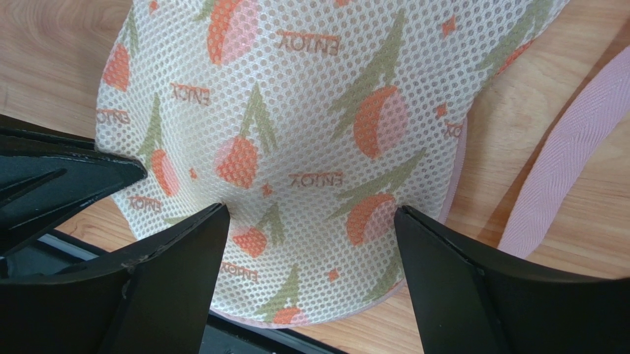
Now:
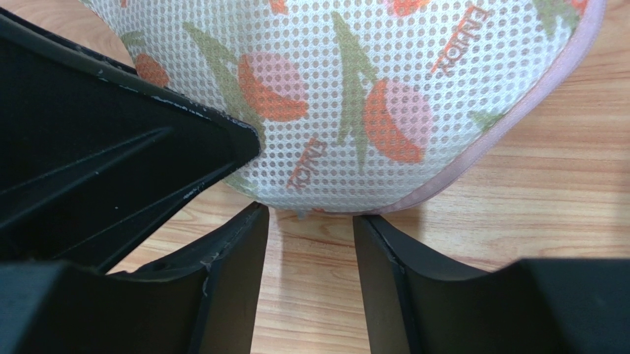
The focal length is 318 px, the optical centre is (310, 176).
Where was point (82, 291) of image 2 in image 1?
on the gripper
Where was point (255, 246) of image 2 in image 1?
on the gripper
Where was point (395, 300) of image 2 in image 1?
on the gripper
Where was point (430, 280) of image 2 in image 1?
on the gripper
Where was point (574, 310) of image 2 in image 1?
on the gripper
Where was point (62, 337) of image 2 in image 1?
on the gripper
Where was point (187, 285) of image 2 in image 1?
on the gripper
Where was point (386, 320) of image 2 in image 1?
on the gripper
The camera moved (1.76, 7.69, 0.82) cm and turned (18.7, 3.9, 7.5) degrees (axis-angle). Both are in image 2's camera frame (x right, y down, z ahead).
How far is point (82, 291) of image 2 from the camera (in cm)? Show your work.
In image 1: it moves with the camera, so can't triangulate
Depth ≈ 3.7 cm
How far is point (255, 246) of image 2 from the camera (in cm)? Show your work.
In image 1: it moves with the camera, so can't triangulate
Depth ≈ 12.4 cm
